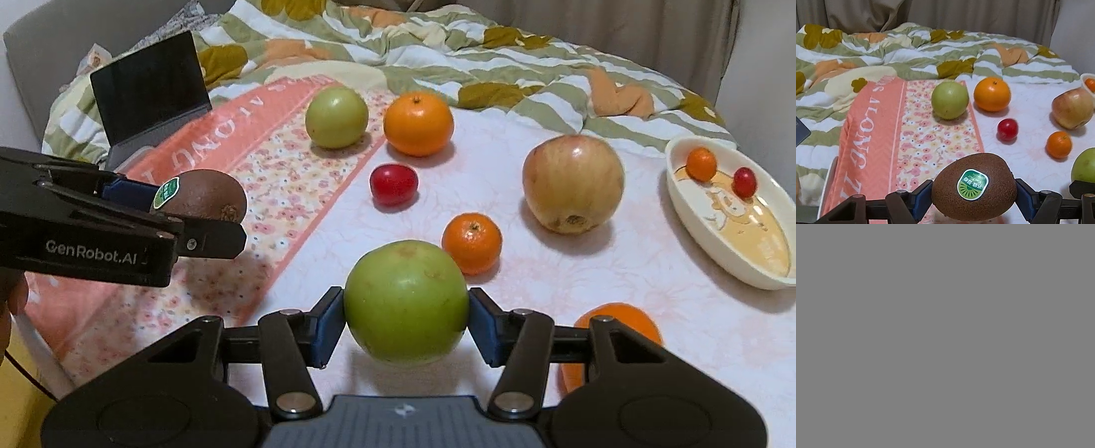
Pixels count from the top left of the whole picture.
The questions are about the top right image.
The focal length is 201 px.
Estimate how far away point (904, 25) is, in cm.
109.8
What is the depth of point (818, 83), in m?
0.578
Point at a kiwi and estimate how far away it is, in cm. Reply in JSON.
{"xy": [974, 189], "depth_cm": 12.4}
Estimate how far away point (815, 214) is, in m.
0.398
